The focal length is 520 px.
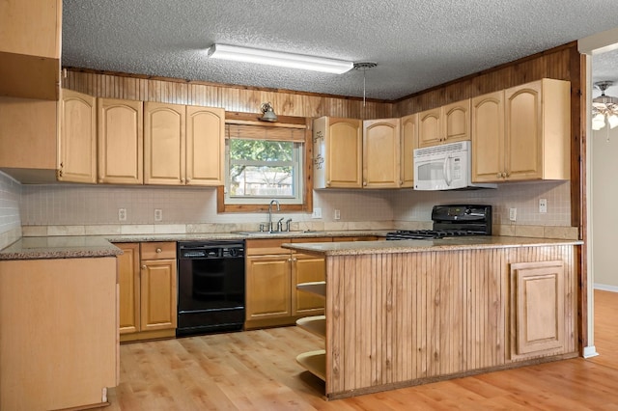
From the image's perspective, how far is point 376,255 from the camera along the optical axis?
320 cm

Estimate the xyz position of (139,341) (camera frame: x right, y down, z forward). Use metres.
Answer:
(-1.46, 1.17, 4.46)

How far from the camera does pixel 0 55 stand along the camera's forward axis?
84.0 inches

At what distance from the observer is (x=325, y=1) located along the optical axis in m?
3.24

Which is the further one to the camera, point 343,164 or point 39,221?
point 343,164

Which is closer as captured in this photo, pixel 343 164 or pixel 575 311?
pixel 575 311

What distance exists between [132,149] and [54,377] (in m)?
2.36

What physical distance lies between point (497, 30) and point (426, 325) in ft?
7.06

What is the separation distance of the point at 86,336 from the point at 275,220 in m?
2.88

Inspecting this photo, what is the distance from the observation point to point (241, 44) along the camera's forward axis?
4.08 metres

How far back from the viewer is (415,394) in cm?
316

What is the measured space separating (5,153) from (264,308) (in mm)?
2686

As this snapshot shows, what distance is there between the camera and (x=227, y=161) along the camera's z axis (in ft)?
17.9

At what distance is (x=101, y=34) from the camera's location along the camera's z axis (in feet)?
12.5

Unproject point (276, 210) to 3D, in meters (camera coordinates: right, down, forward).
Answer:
(-0.35, 0.06, 5.58)

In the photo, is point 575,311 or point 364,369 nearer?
point 364,369

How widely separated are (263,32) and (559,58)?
2.34 m

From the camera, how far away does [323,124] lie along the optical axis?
5.50m

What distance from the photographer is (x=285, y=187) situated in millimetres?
5770

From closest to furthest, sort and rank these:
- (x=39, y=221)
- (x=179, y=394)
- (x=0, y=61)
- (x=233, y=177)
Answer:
1. (x=0, y=61)
2. (x=179, y=394)
3. (x=39, y=221)
4. (x=233, y=177)

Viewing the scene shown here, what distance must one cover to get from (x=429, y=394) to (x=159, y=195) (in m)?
3.16

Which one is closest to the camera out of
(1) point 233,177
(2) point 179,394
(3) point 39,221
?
(2) point 179,394

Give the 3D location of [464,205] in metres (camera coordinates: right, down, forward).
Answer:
(1.49, 0.00, 4.96)
